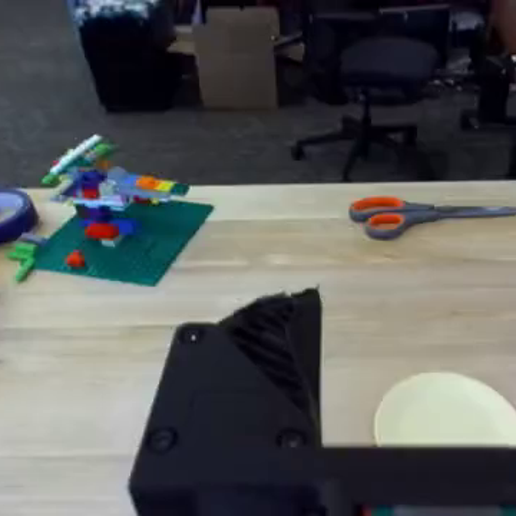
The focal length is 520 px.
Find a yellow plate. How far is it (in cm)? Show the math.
Location: (442, 409)
Endpoints: (377, 408), (515, 410)
Size in pixels = √((515 − 377)² + (410 − 408)²) = 138 px
Actual size ≈ 10.7 cm
Depth = focal length × actual size ÷ size in pixels = 520 × 10.7 ÷ 138 = 40.3 cm
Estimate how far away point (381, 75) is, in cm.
214.0
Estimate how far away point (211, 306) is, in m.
0.523
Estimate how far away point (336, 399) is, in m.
0.431
